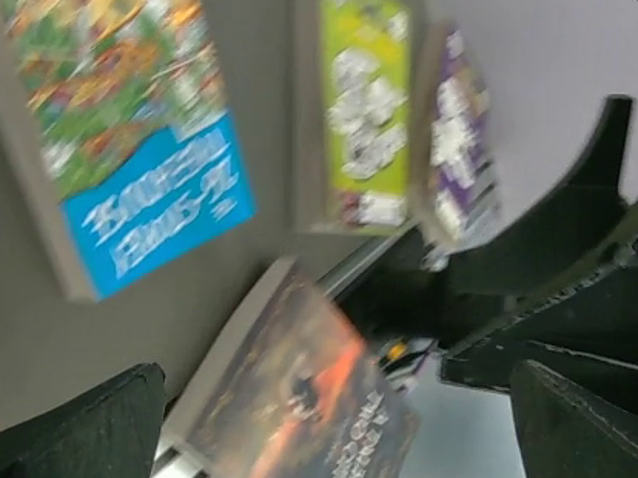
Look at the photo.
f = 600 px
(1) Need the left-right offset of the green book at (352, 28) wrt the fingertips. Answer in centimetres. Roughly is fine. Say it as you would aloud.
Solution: One centimetre to the right
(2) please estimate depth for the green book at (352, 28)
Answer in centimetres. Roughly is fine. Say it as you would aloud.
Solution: Forty-six centimetres
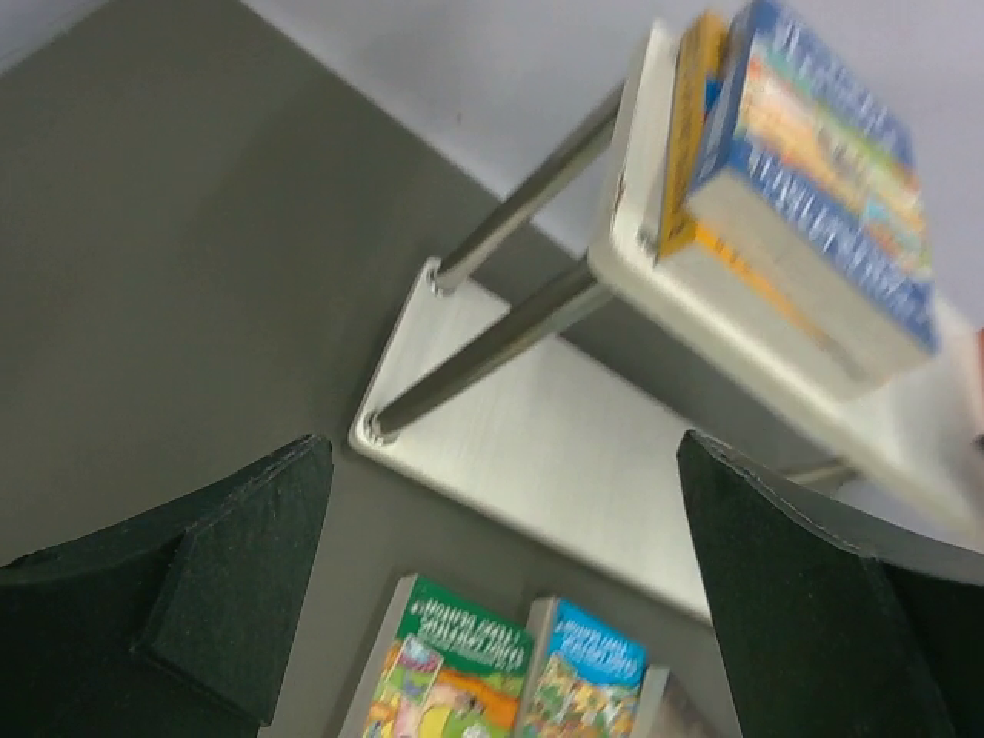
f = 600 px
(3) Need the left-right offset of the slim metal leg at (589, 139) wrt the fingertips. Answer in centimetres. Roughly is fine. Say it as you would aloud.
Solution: Six centimetres to the right
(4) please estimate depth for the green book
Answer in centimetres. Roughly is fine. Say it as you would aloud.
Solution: Forty-seven centimetres
